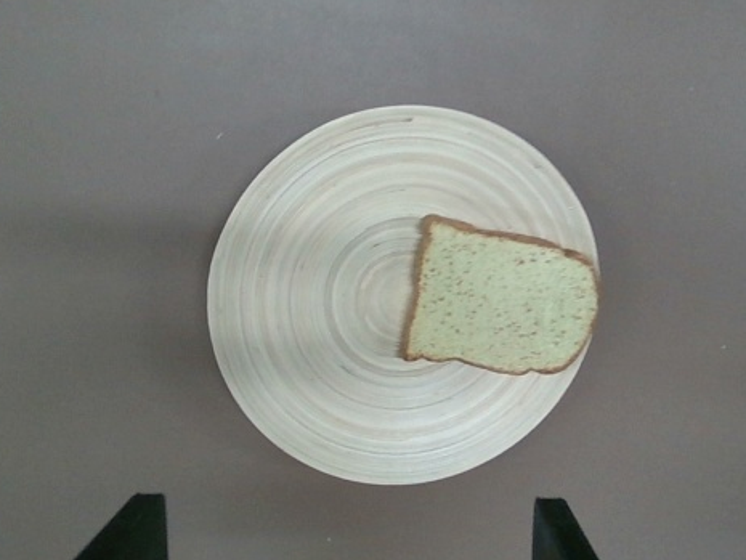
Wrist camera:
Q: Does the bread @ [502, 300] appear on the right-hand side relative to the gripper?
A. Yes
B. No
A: A
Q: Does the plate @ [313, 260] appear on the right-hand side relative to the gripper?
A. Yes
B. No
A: B
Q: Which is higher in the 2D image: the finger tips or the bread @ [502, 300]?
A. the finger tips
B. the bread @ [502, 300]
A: B
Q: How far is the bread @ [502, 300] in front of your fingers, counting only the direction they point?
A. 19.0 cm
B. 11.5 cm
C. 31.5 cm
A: C
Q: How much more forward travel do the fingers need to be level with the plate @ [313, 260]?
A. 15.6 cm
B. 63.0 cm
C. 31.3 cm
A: C
